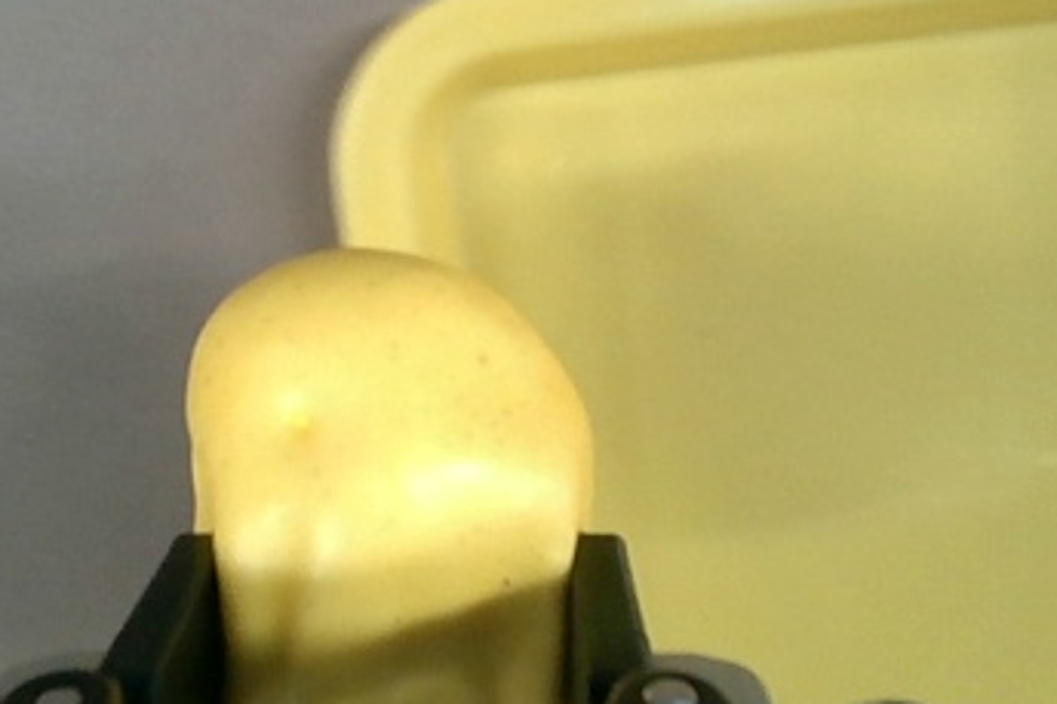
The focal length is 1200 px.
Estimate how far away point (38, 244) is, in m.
0.279
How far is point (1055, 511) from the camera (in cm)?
30.1
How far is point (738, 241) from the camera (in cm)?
28.4
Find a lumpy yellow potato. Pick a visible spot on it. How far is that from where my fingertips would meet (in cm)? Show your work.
Where the fingertips would meet: pixel (398, 651), depth ≈ 16.4 cm
Lumpy yellow potato: pixel (391, 447), depth ≈ 14.4 cm
Ahead = object depth - fingertip depth = 14.4 - 16.4 = -2.0 cm
Right of the fingertips ≈ 0.0 cm
Down from the fingertips ≈ -3.2 cm
Straight-line distance = √(ahead² + right² + down²) = √((-2.0)² + 0.0² + (-3.2)²) = 3.8 cm
